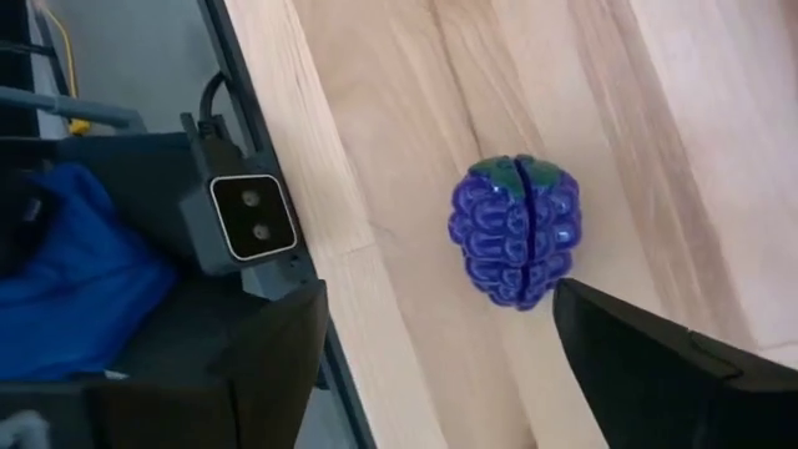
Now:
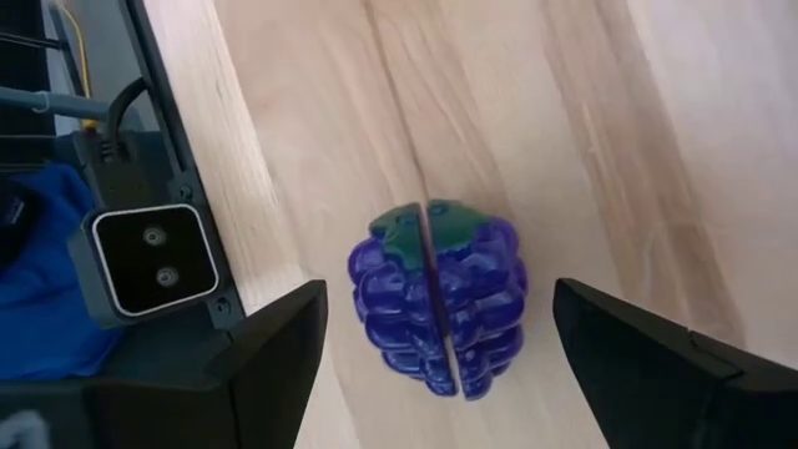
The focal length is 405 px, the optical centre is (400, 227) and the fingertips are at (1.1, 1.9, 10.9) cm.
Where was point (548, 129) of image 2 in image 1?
[578, 106]
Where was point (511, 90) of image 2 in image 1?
[550, 77]
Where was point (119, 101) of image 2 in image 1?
[208, 91]
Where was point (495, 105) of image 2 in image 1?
[538, 88]
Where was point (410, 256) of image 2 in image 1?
[513, 189]
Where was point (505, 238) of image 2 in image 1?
[571, 184]
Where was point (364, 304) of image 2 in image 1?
[471, 224]
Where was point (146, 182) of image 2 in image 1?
[236, 156]
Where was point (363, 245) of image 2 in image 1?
[466, 183]
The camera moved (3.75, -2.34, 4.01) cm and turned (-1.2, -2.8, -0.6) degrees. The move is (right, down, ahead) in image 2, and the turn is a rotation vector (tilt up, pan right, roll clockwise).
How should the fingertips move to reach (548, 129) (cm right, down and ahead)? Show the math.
In image 1: (578, 106)
Lens distortion: small
Corrected for the turn = (578, 106) rotated by (1.2, 2.8, 0.6) degrees = (605, 96)
Disparity in x = 605 - 548 = 57 px
Pixels from centre = 605 - 400 = 205 px
Depth = (focal length * move right - pixels from centre * move ahead) / disparity = (405 * 3.75 - 205 * 4.01) / 57 = (1518.75 - 822.05) / 57 = 696.7 / 57 = 12.2 cm
Right of the camera = (x - centre x) * depth / focal length = (548 - 400) * 12.2 / 405 = 4.5 cm
Down from the camera = (y - centre y) * depth / focal length = (129 - 227) * 12.2 / 405 = -3.0 cm
From the fingertips = (right, down, depth) - fingertips = (4.5, -3.0, 12.2) - (1.1, 1.9, 10.9) = (3.4, -4.9, 1.3) cm
Is that point where the fingertips would close? no
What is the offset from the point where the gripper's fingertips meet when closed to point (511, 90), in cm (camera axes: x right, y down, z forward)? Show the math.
In image 1: (550, 77)
Lens distortion: small
Corrected for the turn = (550, 77) rotated by (1.2, 2.8, 0.6) degrees = (576, 66)
Disparity in x = 576 - 511 = 65 px
Pixels from centre = 576 - 400 = 176 px
Depth = (focal length * move right - pixels from centre * move ahead) / disparity = (405 * 3.75 - 176 * 4.01) / 65 = (1518.75 - 705.76) / 65 = 812.99 / 65 = 12.5 cm
Right of the camera = (x - centre x) * depth / focal length = (511 - 400) * 12.5 / 405 = 3.4 cm
Down from the camera = (y - centre y) * depth / focal length = (90 - 227) * 12.5 / 405 = -4.2 cm
From the fingertips = (right, down, depth) - fingertips = (3.4, -4.2, 12.5) - (1.1, 1.9, 10.9) = (2.3, -6.1, 1.6) cm
Is that point where the fingertips would close? no
